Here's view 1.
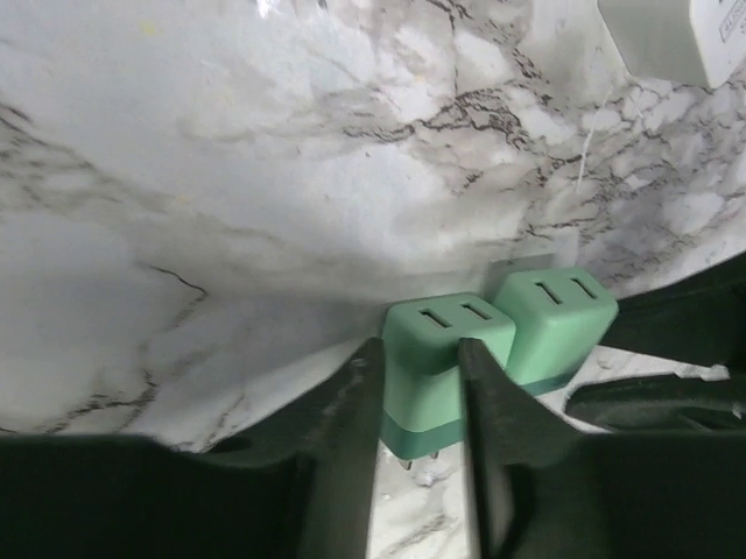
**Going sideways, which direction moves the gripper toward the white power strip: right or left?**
right

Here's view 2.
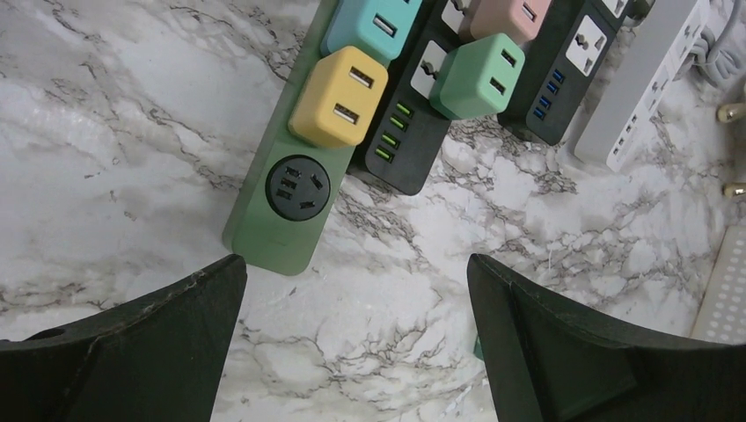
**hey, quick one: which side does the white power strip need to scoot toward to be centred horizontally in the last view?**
left

